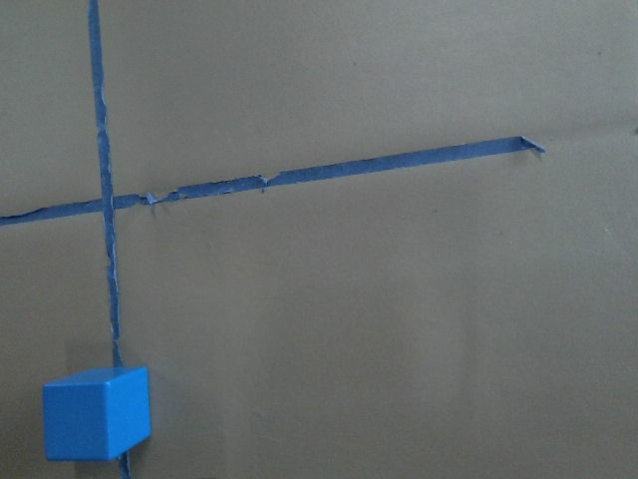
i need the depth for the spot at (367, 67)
It's 13.1 inches away.
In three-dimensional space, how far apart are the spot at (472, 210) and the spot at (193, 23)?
My estimate is 10.0 inches.
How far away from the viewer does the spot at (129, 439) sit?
I'd estimate 12.3 inches.
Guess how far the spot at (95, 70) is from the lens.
Close to 14.6 inches.
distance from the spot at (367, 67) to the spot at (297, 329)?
They're about 7.7 inches apart.
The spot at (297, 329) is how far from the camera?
Close to 12.9 inches.
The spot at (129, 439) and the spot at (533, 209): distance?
About 12.3 inches apart.
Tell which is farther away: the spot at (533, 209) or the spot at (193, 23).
It's the spot at (193, 23).
